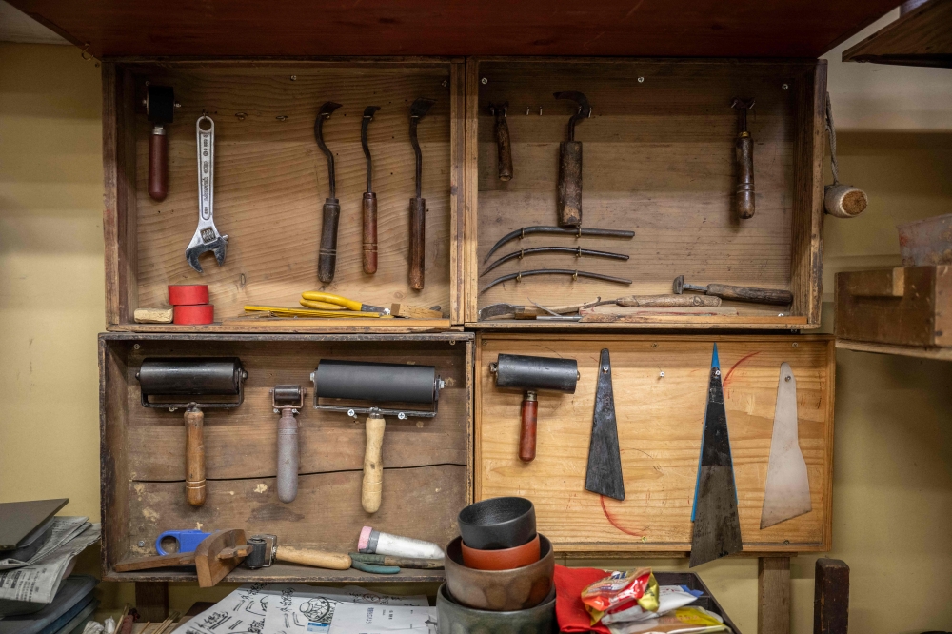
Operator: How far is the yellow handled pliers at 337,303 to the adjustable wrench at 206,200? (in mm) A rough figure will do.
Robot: 222 mm.
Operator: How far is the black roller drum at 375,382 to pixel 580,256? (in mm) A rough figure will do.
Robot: 315 mm.
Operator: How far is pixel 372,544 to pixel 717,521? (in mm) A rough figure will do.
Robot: 451 mm.
